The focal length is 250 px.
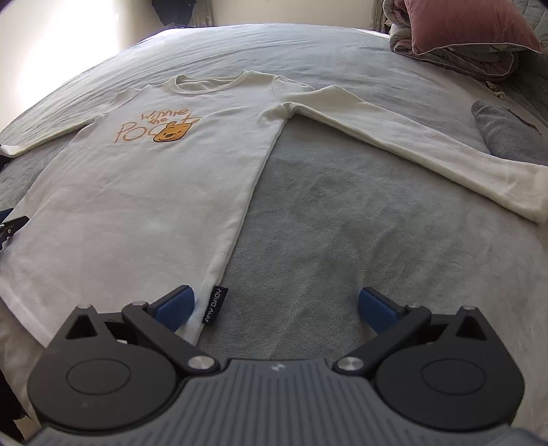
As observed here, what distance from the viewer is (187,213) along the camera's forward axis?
19.1 cm

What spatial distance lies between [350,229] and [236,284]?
0.087 metres

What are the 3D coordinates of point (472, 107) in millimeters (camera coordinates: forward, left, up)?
(296, -326, 200)

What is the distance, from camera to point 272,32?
2.700 feet

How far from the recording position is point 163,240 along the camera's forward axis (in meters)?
0.175

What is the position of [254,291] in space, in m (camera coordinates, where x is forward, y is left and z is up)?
(0.150, 0.013, -0.038)

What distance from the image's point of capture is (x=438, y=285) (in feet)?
0.469

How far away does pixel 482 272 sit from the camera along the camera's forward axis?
5.70 inches

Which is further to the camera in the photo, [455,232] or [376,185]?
[376,185]

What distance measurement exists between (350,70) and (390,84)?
9.4cm

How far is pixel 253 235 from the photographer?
0.177 m

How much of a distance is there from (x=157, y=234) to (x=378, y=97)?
36.0cm

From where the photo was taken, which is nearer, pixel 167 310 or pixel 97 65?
pixel 167 310

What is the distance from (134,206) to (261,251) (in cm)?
12.4

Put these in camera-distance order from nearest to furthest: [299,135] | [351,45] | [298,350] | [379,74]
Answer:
[298,350]
[299,135]
[379,74]
[351,45]

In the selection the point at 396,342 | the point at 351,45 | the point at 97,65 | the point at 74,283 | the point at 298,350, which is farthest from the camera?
the point at 97,65

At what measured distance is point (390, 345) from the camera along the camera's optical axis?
0.204 feet

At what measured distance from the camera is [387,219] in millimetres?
179

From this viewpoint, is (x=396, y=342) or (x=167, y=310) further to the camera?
(x=167, y=310)

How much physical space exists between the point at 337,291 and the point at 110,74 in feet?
3.268

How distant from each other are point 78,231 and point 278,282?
7.47 inches

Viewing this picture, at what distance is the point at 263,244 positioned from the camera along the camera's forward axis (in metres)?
0.172

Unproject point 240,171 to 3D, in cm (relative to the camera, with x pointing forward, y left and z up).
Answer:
(21.4, 3.1, 4.9)
